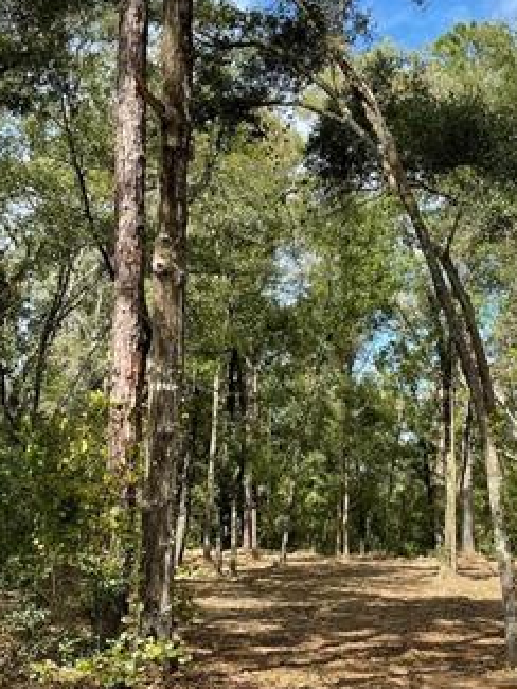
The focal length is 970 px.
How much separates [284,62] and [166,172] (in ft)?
13.4

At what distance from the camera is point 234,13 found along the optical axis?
11.6 m

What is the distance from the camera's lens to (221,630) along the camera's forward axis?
11.0m

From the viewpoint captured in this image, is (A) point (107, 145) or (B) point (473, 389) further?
(A) point (107, 145)

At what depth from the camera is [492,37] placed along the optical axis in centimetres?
1499

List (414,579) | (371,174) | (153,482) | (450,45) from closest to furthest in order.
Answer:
(153,482) < (371,174) < (450,45) < (414,579)

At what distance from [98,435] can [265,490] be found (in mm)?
26038

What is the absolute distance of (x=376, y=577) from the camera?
747 inches

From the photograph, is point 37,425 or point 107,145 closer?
point 37,425

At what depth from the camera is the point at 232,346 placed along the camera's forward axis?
22.2 metres

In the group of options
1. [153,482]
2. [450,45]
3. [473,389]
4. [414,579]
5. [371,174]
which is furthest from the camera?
[414,579]

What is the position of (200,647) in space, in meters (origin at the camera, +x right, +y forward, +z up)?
(-0.58, 9.39, -3.01)

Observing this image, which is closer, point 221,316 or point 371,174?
point 371,174

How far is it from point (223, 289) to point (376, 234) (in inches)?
208

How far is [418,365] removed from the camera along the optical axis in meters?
29.0

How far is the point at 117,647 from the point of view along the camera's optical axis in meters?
6.71

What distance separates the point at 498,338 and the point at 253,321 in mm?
5476

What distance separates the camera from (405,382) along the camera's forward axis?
30.6 meters

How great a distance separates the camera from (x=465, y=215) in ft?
49.2

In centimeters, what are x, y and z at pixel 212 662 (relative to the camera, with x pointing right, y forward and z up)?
(-42, 859, -290)

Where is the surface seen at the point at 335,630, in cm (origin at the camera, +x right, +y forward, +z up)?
(90, 1101, -336)

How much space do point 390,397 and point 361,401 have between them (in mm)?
3213

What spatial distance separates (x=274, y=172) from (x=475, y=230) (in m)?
4.81
